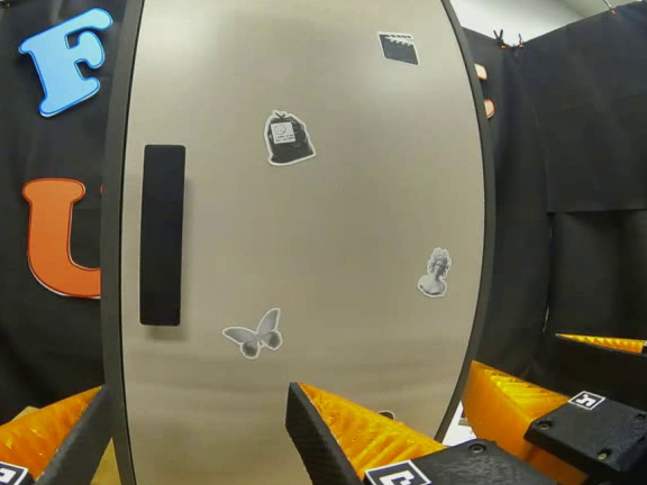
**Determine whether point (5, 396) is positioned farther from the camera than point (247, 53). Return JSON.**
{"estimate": true}

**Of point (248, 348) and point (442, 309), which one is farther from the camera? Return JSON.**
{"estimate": "point (442, 309)"}

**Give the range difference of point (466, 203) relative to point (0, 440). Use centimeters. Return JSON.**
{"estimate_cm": 26.2}

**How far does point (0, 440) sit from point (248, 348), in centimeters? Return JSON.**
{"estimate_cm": 20.1}

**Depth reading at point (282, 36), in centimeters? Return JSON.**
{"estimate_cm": 26.0}

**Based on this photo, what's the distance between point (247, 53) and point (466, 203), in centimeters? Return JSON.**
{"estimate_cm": 24.3}

